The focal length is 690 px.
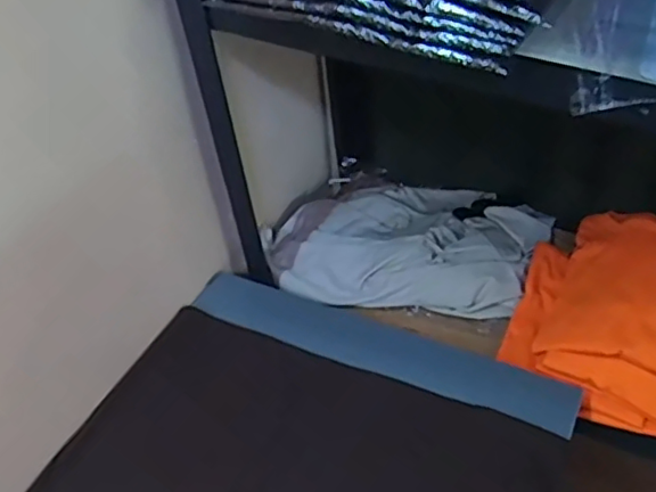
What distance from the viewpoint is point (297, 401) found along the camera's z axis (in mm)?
827

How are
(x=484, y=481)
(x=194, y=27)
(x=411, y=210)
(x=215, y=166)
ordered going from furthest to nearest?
(x=411, y=210), (x=215, y=166), (x=484, y=481), (x=194, y=27)

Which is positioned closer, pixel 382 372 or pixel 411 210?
pixel 382 372

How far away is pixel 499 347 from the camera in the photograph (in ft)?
2.972

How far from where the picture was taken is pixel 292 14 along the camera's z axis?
57.5 centimetres

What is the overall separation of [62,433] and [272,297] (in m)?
0.292

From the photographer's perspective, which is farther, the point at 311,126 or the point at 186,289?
the point at 311,126

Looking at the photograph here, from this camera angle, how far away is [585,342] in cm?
80.4

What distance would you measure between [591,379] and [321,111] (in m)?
0.580

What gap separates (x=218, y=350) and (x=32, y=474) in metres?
0.233

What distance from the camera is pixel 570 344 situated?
0.815m

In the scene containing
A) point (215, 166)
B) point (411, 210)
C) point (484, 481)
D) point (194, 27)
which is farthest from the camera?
point (411, 210)

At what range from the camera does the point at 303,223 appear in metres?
1.064

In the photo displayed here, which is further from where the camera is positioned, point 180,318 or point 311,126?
point 311,126

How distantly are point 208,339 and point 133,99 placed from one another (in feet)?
0.981

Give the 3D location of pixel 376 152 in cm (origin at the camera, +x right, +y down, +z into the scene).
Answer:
(8.2, -15.7, 115.1)

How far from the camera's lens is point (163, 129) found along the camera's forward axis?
32.21 inches

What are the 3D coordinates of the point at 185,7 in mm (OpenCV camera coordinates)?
(-135, -229, 689)

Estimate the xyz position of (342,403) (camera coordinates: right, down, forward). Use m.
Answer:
(0.018, 0.189, 0.820)

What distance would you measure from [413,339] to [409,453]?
0.139m

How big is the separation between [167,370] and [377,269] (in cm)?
30.7

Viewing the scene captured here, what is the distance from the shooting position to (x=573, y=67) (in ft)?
1.644

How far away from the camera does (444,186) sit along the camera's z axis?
3.856 feet
